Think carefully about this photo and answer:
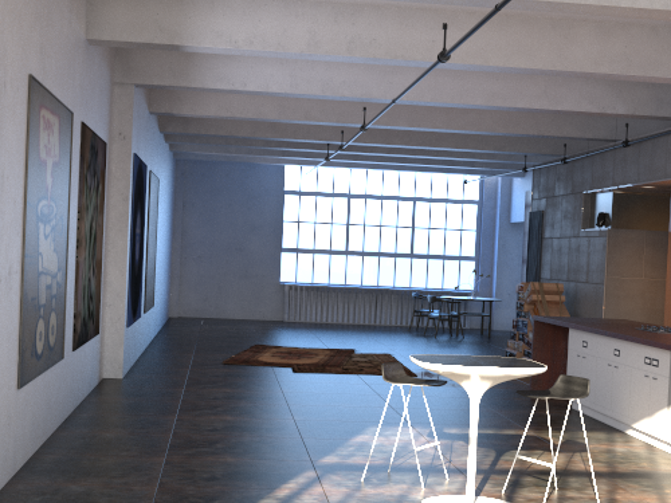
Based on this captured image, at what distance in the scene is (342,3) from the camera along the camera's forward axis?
1132 cm

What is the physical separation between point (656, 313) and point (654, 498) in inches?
367

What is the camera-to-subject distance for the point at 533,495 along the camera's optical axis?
8053 millimetres

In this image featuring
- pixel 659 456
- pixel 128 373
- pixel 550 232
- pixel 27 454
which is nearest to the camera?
pixel 27 454

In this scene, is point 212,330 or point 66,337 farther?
point 212,330

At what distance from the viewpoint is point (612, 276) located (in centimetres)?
1705

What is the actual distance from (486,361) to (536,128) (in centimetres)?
1030

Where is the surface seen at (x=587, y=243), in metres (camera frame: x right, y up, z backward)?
(3.82, 0.12, -17.97)

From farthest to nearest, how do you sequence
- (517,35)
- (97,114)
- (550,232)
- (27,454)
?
(550,232)
(97,114)
(517,35)
(27,454)

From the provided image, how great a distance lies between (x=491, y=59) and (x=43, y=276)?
489cm

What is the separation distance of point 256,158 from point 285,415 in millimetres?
14578

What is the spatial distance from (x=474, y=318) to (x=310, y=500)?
20.4 m

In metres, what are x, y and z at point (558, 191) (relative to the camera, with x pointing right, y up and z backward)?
(3.70, 1.00, -19.66)

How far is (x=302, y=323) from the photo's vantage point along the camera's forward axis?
26.5m

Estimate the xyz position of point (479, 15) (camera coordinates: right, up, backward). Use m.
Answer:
(1.38, 2.26, -11.45)

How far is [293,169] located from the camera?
89.9 feet

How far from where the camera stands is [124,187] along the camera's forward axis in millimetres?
14083

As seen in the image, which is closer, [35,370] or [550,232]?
[35,370]

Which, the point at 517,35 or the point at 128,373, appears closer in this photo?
the point at 517,35

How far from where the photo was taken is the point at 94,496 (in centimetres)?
743

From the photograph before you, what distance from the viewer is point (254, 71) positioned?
1412 cm

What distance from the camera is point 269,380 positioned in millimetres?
14602

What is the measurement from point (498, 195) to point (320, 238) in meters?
4.25
